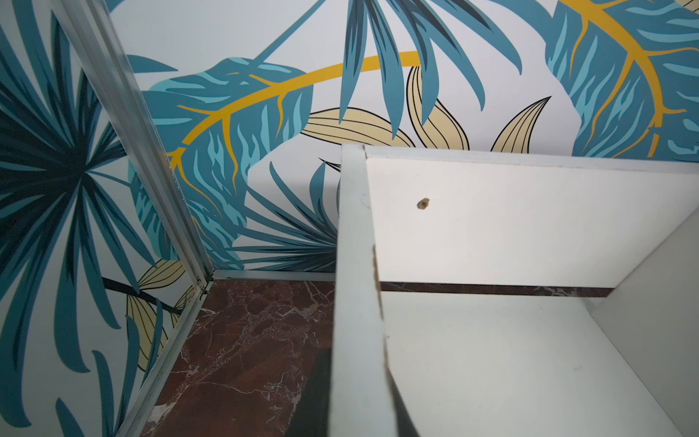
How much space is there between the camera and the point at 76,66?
27.8 centimetres

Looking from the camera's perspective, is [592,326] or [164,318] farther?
[164,318]

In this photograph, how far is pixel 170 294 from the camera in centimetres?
45.0

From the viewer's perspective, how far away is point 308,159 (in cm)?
39.0

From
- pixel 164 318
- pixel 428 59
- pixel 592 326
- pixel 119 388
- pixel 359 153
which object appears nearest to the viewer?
pixel 359 153

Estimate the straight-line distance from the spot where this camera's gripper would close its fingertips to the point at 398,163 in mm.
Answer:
79

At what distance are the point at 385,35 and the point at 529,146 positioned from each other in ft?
0.91

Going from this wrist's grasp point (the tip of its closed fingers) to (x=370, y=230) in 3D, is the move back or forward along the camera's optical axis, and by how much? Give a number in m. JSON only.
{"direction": "back", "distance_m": 0.021}

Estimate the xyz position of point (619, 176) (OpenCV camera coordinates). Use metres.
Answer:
(0.130, -0.019, 0.117)

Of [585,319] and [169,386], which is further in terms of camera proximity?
[169,386]

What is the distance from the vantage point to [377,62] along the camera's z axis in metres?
0.32

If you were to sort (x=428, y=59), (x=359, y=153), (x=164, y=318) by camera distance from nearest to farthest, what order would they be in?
(x=359, y=153) < (x=428, y=59) < (x=164, y=318)

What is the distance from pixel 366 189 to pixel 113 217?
0.40 metres

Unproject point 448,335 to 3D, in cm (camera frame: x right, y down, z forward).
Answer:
(6.7, 7.4, 16.4)

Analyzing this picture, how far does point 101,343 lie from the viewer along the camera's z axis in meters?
0.32

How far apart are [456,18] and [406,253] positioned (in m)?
0.30

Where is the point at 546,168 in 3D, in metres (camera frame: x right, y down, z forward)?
(0.092, -0.021, 0.114)

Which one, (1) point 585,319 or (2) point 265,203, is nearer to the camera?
(1) point 585,319

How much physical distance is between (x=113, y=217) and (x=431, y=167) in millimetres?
419

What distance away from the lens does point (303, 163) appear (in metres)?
0.39

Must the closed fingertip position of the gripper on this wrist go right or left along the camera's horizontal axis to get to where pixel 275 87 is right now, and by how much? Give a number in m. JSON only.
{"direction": "left", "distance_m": 0.100}

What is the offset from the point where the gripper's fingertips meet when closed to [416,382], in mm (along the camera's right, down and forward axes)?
(40, 41, 49)

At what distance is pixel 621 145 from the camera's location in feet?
1.27

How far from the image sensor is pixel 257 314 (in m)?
0.44

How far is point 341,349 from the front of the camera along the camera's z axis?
0.163 feet

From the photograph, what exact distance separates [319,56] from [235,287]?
1.331 ft

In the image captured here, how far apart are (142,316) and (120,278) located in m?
0.08
